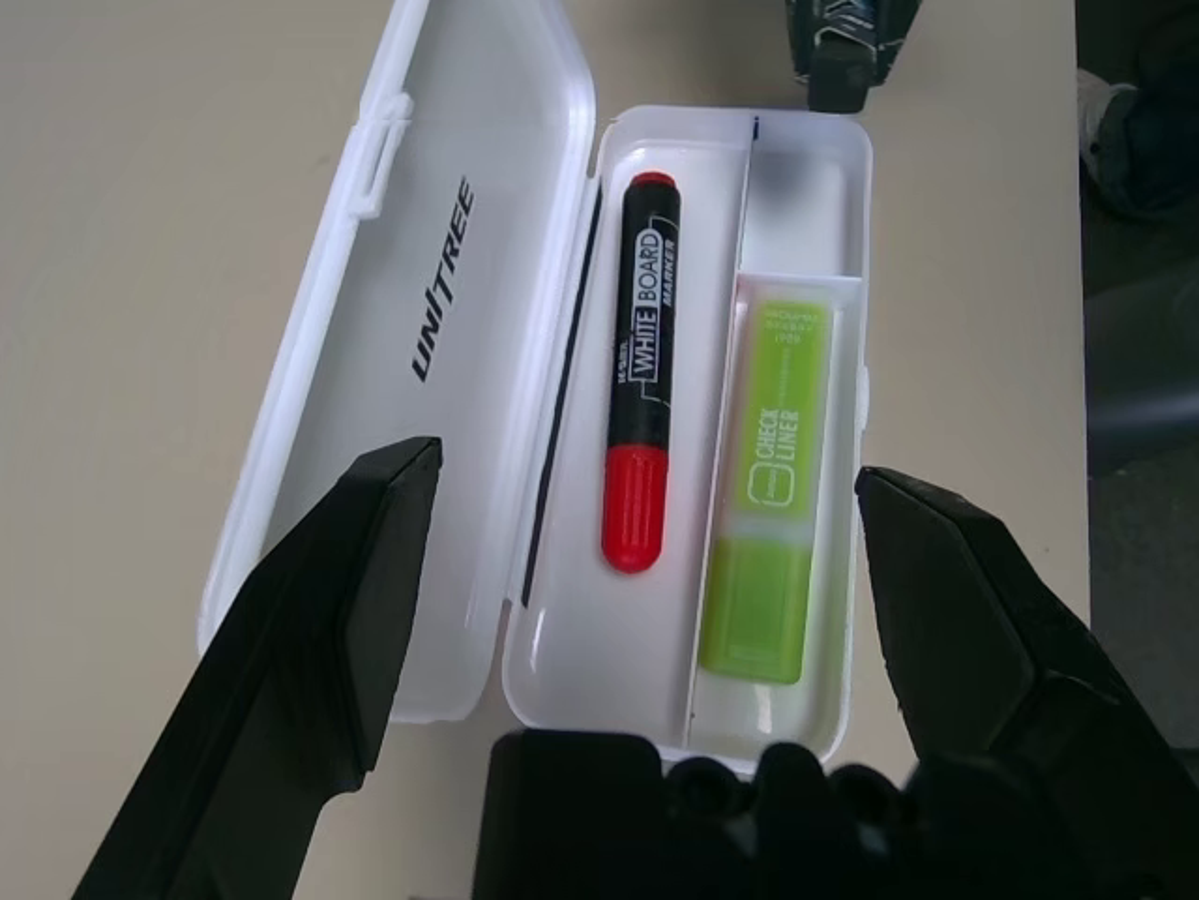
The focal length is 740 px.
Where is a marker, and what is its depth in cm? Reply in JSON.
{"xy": [639, 413], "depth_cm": 20.7}
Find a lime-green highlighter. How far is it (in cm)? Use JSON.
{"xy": [763, 529], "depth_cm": 19.3}
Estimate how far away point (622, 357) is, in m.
0.215
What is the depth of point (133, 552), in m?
0.229
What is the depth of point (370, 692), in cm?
8.8
